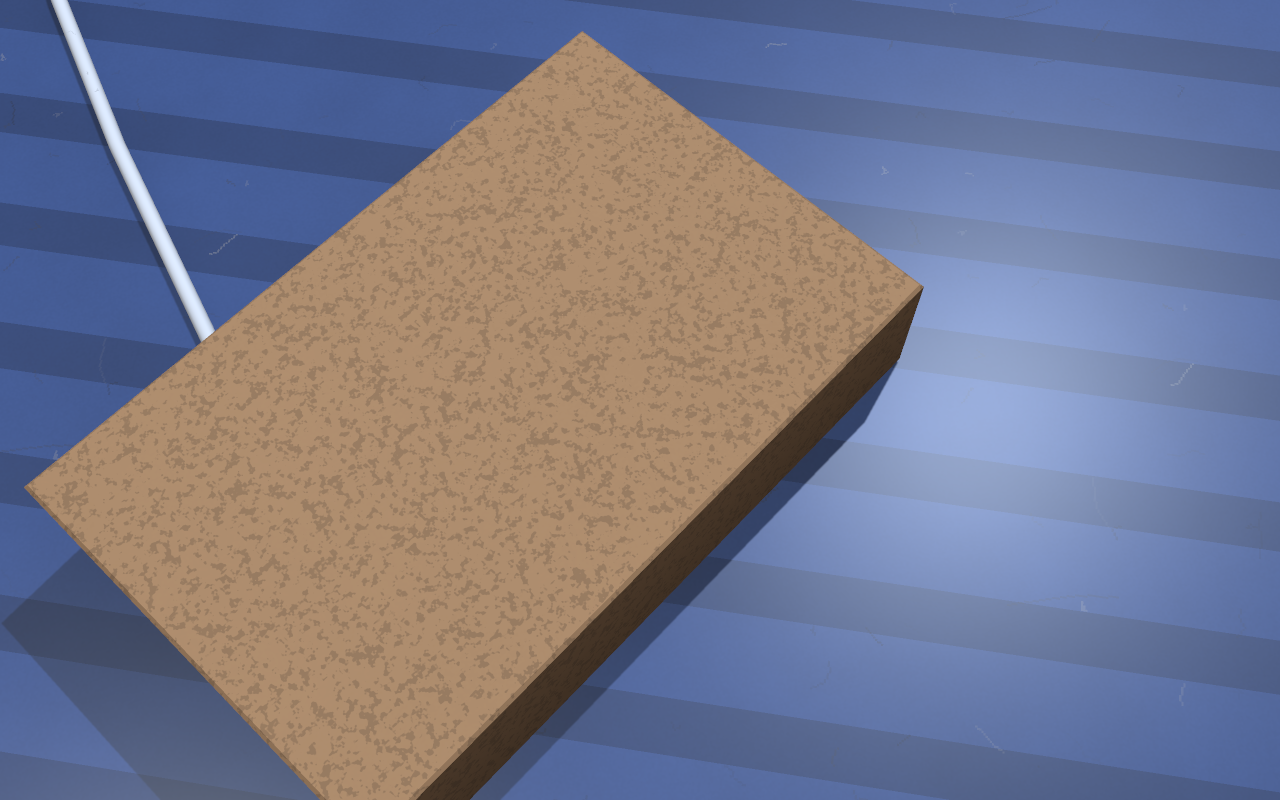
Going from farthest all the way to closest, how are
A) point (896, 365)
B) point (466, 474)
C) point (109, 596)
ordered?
point (896, 365) > point (109, 596) > point (466, 474)

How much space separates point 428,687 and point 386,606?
0.72 inches

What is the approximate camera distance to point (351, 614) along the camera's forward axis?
10.98 inches

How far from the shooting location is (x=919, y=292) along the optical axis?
31.3 centimetres

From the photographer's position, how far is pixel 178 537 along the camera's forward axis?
28.6 cm

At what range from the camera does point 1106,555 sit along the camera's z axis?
32.1 centimetres

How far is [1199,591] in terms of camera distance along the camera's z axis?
317 mm

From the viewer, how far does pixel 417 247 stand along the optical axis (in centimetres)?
31.6

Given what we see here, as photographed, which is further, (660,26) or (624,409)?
(660,26)

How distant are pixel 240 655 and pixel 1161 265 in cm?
23.3

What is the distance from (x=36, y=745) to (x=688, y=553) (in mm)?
142

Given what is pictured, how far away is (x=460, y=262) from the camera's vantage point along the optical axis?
314mm

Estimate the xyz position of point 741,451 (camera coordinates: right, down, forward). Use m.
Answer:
(0.021, 0.010, 0.294)

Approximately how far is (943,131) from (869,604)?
0.130m

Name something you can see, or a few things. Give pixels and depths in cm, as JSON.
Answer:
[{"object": "box", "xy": [482, 430], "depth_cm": 29.6}]

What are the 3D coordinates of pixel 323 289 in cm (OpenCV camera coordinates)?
(-6.8, -2.4, 31.1)

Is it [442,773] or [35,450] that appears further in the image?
[35,450]

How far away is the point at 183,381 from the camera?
0.301 meters
